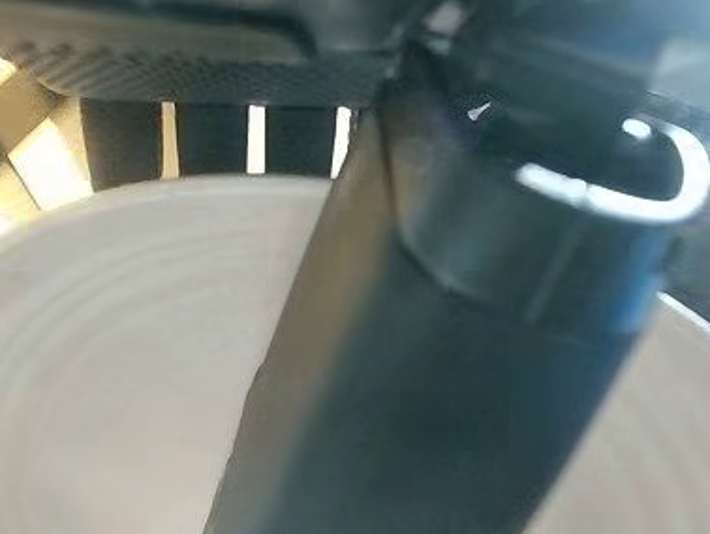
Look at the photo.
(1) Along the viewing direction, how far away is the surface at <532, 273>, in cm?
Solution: 5.1cm
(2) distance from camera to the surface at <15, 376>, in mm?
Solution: 114mm
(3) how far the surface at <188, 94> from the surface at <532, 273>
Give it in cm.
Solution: 5.0cm
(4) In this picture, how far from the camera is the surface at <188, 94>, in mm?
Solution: 74mm
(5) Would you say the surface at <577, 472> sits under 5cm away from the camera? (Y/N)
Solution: N
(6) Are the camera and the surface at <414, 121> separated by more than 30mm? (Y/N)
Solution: Y
